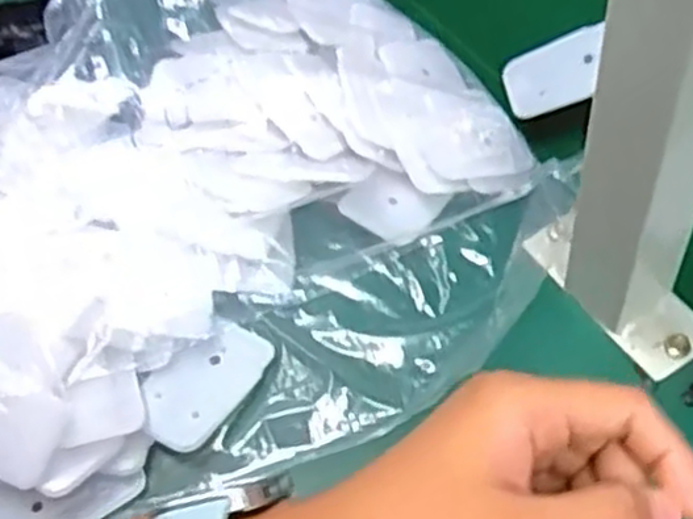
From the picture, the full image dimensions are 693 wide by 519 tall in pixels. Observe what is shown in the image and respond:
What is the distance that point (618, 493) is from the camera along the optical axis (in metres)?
0.299

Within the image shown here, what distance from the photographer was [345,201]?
467 millimetres

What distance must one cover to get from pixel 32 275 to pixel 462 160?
210 mm

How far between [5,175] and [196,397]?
13.9 centimetres

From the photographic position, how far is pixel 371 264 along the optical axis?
453mm

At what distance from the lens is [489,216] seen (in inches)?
18.29

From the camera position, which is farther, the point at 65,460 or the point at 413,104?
the point at 413,104

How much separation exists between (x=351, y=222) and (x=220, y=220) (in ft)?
0.224

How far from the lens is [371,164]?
18.18 inches

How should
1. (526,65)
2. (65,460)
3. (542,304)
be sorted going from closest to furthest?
(65,460), (542,304), (526,65)

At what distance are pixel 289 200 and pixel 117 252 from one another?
84 millimetres

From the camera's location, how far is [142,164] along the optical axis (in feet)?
1.487

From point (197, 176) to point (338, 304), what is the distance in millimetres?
93

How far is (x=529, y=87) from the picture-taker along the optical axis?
0.500m

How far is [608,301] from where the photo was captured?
414 millimetres

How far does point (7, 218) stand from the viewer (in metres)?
0.435

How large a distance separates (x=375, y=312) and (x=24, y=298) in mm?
160

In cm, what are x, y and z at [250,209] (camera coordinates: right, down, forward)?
(-4.5, -2.3, 44.0)

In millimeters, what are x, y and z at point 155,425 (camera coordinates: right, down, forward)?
(-86, 75, 413)

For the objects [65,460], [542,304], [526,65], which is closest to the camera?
[65,460]

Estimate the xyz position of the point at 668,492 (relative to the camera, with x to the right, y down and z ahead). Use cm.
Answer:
(10.9, 7.9, 29.5)

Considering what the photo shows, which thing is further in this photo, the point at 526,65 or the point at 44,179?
the point at 526,65
